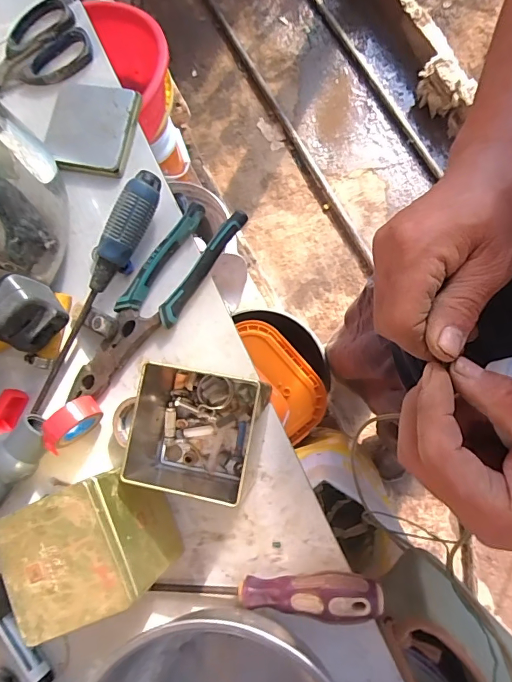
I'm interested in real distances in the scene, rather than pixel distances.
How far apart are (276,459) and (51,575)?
177 mm

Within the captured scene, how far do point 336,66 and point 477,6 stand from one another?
719mm

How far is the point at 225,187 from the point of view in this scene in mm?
1498

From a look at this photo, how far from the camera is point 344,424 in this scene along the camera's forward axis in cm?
127.4

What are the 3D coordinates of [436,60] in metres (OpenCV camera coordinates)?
(0.589, -0.918, 1.378)

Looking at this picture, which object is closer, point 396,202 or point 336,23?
point 396,202

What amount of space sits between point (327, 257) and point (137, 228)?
1106mm

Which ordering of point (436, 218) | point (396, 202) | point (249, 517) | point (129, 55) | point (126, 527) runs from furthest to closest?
point (396, 202), point (129, 55), point (249, 517), point (126, 527), point (436, 218)

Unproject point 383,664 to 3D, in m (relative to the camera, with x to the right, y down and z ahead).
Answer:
(0.098, 0.249, 0.324)

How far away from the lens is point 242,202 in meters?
1.48

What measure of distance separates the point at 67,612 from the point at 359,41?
190.6cm

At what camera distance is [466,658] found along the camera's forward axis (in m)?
0.36

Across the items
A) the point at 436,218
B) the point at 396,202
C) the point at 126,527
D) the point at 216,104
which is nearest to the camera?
the point at 436,218

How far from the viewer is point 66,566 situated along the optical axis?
0.28 metres

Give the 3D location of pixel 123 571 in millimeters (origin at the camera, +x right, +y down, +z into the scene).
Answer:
(-84, 147, 268)

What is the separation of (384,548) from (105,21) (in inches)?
45.19

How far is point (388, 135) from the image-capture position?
4.841ft

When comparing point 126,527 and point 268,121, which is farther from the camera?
point 268,121

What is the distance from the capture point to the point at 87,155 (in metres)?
0.40

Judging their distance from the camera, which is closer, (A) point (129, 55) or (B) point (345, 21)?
(A) point (129, 55)

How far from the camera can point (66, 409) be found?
34.2 cm

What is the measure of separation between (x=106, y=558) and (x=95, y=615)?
3.7 centimetres

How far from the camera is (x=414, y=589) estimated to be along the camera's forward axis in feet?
1.32
